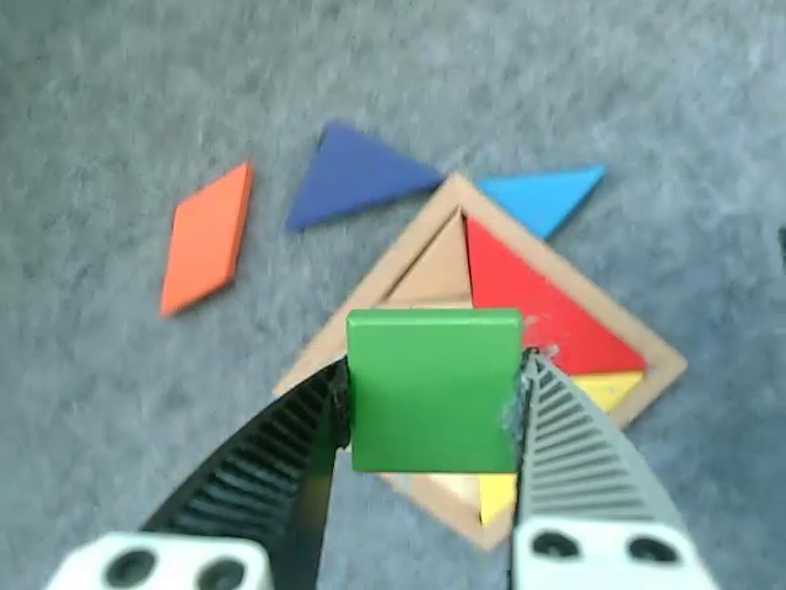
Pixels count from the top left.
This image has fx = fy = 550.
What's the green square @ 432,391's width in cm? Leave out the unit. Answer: 3.7
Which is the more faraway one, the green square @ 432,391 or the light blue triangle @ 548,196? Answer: light blue triangle
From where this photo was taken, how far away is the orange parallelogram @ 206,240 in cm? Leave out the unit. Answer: 21.7
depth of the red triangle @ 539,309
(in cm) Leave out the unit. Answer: 21.4
